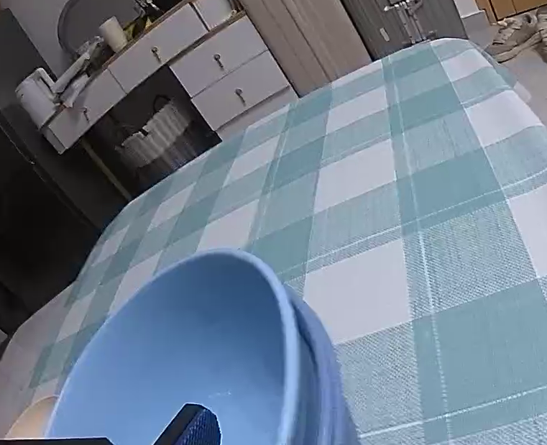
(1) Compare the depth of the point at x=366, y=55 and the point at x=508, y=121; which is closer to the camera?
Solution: the point at x=508, y=121
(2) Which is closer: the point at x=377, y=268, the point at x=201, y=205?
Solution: the point at x=377, y=268
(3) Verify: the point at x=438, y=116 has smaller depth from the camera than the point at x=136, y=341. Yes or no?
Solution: no
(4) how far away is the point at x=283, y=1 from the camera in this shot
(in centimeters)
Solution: approx. 137.4 cm
